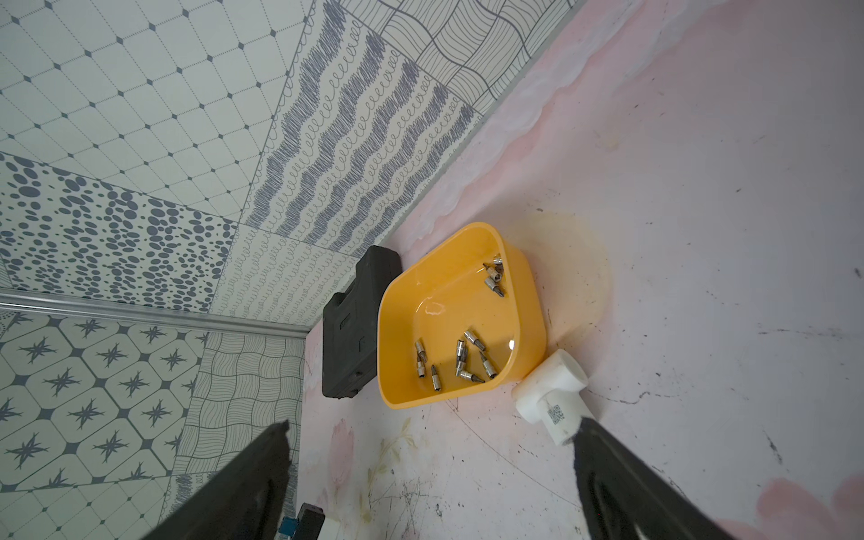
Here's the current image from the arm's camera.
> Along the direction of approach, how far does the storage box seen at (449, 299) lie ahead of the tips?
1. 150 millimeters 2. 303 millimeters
2.
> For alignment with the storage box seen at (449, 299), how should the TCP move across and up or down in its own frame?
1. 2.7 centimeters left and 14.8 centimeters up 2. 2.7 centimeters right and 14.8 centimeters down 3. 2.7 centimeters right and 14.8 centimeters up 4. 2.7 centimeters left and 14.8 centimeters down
2.
